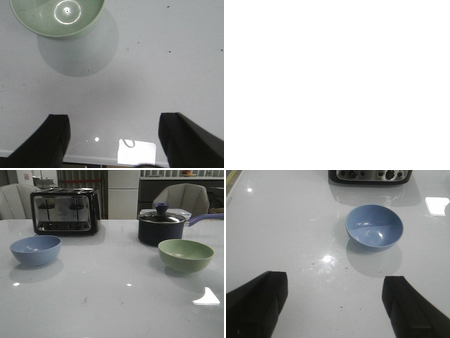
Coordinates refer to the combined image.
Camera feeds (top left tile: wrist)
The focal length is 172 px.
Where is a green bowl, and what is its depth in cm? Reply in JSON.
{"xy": [57, 17], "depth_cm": 30.0}
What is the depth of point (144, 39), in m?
0.299
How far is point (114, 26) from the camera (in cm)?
30.1
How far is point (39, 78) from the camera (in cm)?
28.3
